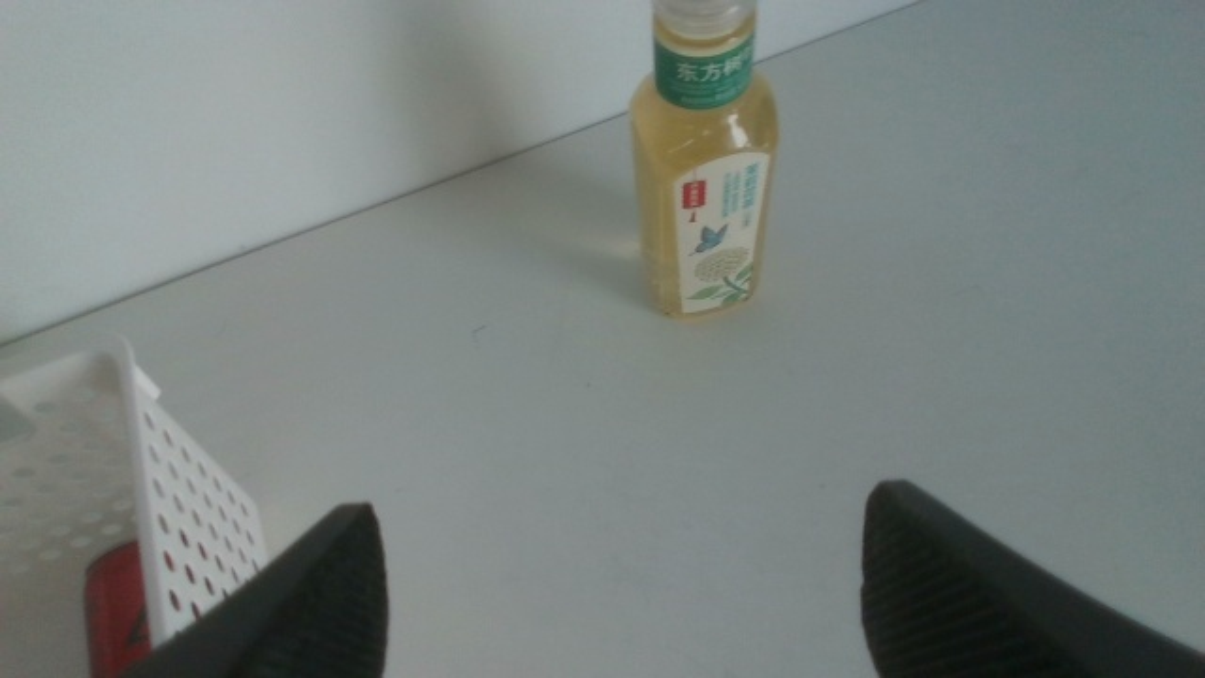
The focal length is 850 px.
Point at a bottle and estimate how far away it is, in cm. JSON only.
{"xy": [705, 113], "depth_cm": 35.0}
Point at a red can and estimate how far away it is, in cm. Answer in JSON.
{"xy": [115, 596], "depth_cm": 38.0}
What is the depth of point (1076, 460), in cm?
40.9
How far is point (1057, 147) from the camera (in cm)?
50.9
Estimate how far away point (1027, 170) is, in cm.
50.3
